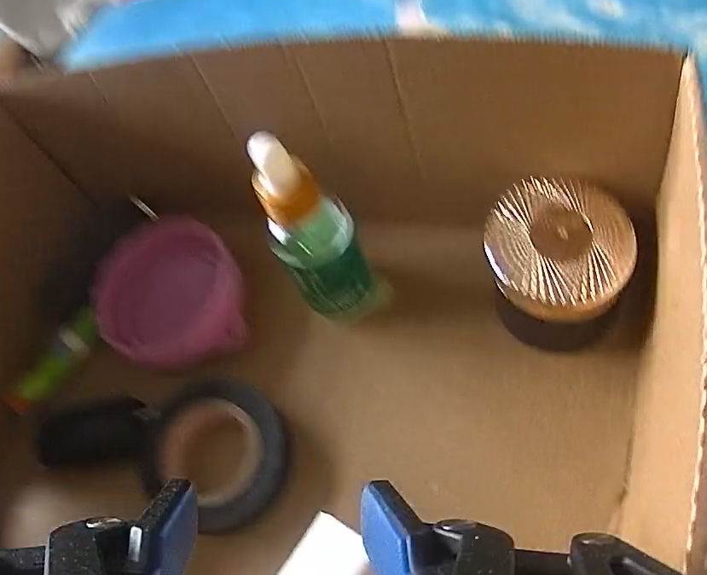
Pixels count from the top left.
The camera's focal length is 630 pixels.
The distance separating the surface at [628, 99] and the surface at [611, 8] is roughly 20.8 cm.
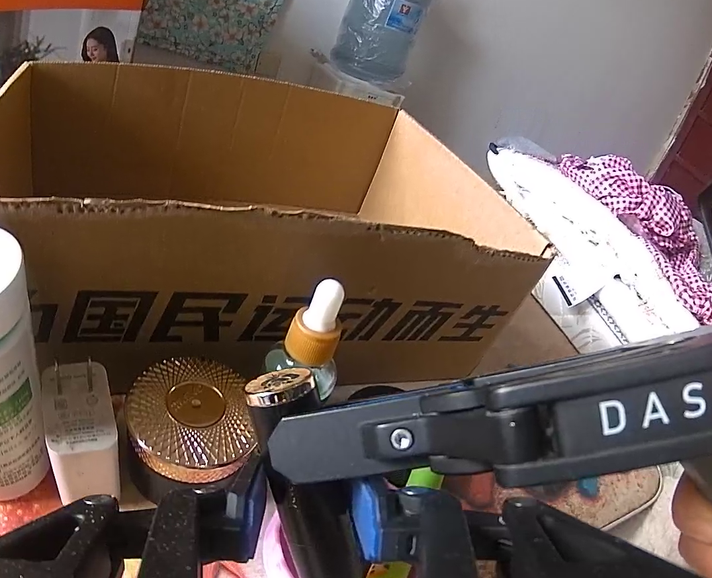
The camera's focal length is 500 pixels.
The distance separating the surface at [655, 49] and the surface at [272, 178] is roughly 272.0 cm.
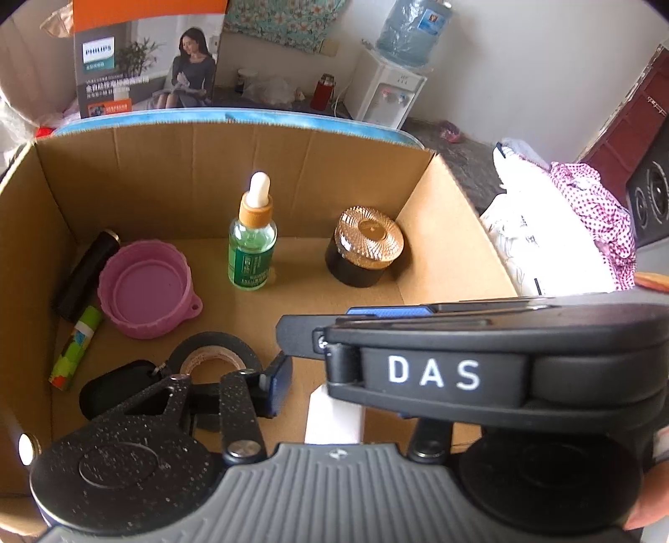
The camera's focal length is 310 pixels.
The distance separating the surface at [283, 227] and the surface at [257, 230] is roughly 7.6 cm.
